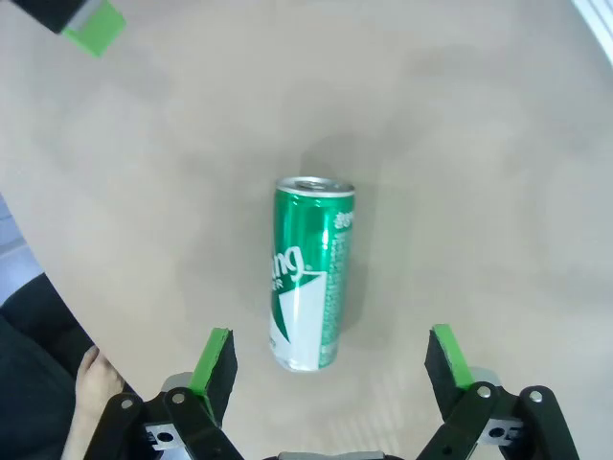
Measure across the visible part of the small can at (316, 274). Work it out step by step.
Actual size: about 4.8 cm
Edge pixels: (272, 273), (346, 275)
Size in the image = sqrt((346 - 272)^2 + (275 - 273)^2) = 74 px
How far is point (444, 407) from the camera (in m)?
0.103
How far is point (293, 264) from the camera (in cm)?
21.3
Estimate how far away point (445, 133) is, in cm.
21.4
